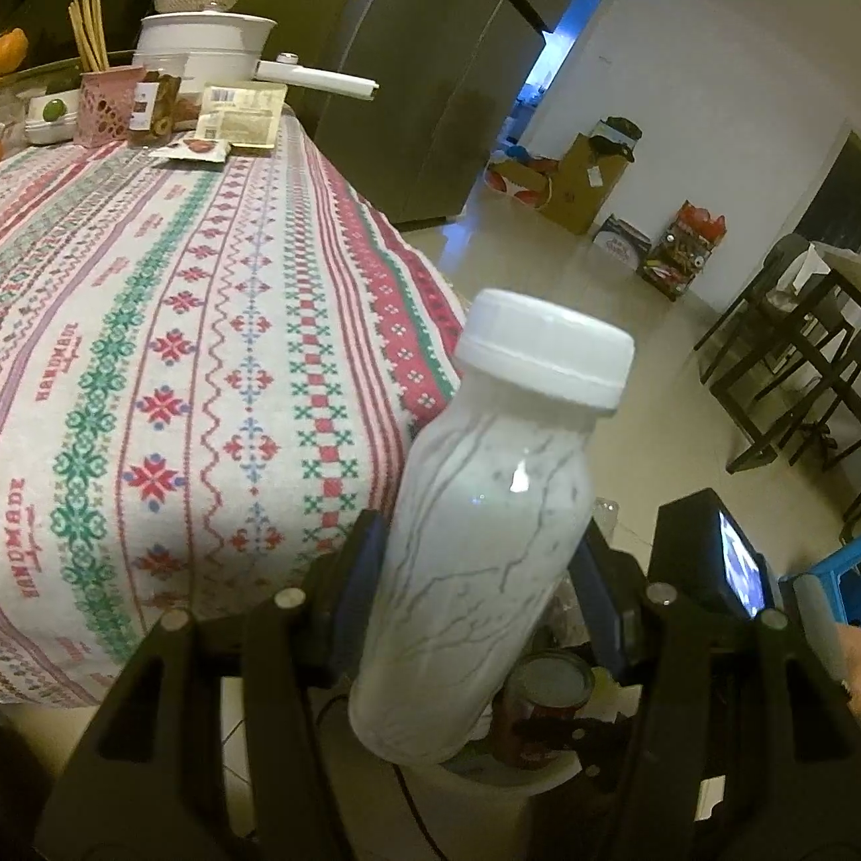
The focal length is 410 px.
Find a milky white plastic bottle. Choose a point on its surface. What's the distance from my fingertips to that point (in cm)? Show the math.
Where the fingertips would meet: at (471, 522), depth ≈ 13.1 cm
Milky white plastic bottle: at (495, 497), depth ≈ 8.1 cm
Forward = object depth - fingertip depth = 8.1 - 13.1 = -5.0 cm
Right of the fingertips ≈ 0.5 cm
Down from the fingertips ≈ -1.8 cm
Straight-line distance = sqrt(forward^2 + right^2 + down^2) = sqrt((-5.0)^2 + 0.5^2 + (-1.8)^2) = 5.3 cm
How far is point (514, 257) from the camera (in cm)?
139.8
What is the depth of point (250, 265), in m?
0.174
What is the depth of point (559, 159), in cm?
223.9
